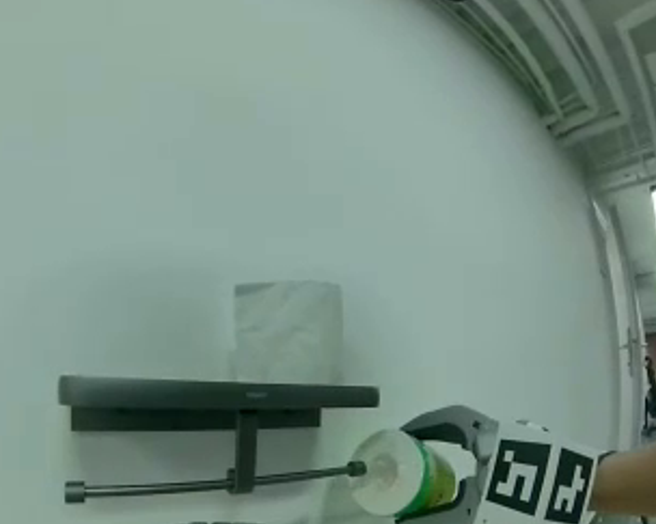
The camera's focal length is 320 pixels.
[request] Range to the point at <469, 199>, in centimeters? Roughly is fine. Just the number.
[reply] 78
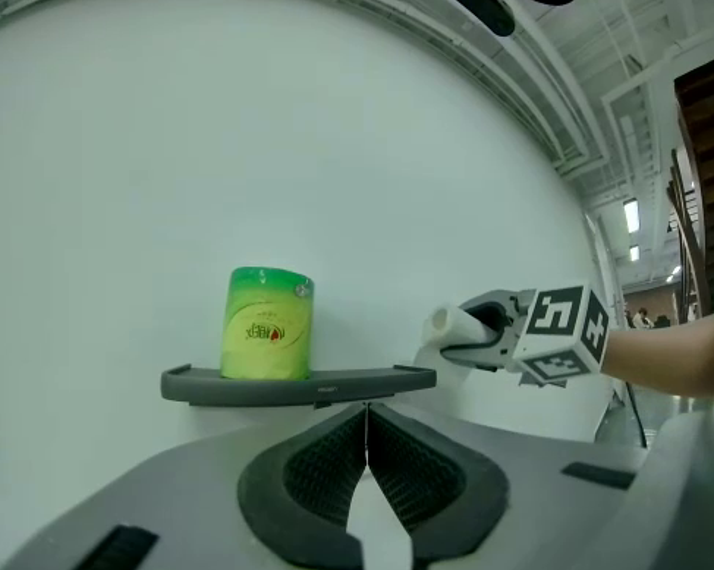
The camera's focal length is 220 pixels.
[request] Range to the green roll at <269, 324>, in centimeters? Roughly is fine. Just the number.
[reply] 19
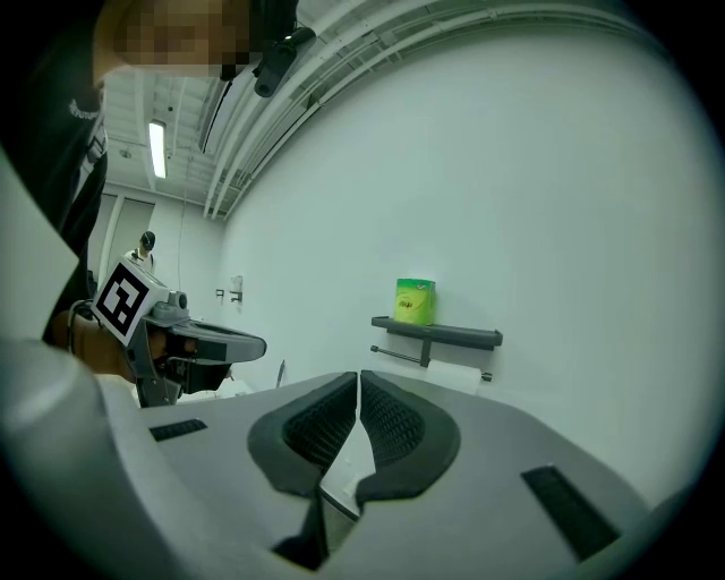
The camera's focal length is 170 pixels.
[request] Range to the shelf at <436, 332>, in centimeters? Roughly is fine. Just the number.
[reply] 32
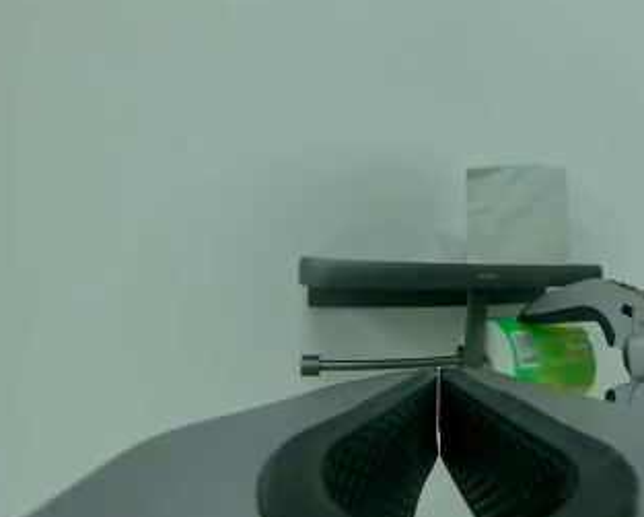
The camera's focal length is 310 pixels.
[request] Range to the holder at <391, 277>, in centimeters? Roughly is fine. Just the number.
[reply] 22
